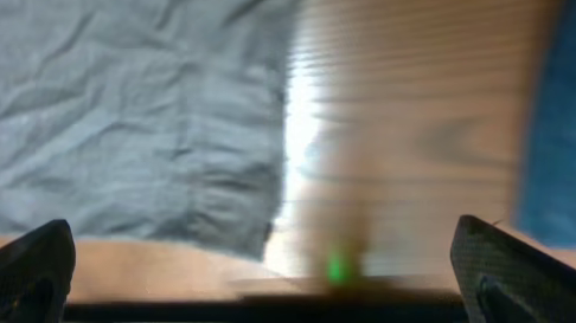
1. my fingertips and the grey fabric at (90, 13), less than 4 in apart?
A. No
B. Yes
A
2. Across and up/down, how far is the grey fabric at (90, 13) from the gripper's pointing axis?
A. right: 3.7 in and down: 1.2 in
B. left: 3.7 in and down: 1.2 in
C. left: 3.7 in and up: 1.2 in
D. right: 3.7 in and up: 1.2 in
C
